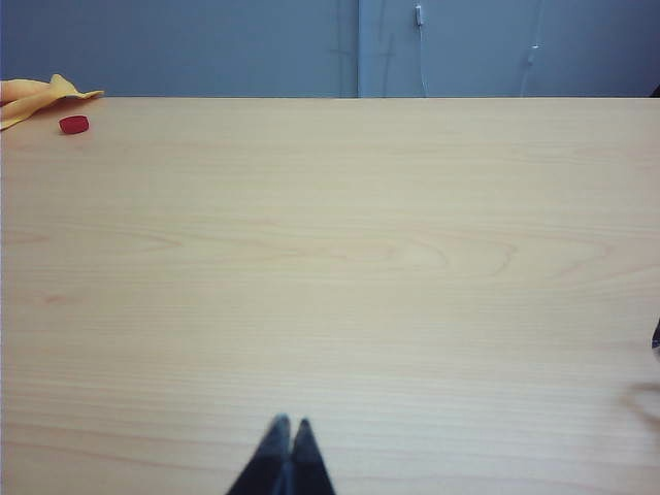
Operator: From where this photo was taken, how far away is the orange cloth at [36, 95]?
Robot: Around 63.5 cm.
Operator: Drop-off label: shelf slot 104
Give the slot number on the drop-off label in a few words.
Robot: Slot 104
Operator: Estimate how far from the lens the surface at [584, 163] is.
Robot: Around 48.5 cm.
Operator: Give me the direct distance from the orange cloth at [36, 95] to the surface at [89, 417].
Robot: Around 56.1 cm.
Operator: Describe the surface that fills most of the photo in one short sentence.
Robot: It is a flat, pale surface with a light wood grain.
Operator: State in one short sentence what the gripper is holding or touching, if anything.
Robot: The gripper isn't holding anything.
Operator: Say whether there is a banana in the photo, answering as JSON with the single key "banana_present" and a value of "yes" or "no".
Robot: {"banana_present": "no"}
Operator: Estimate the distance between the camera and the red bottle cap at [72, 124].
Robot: Around 58.8 cm.
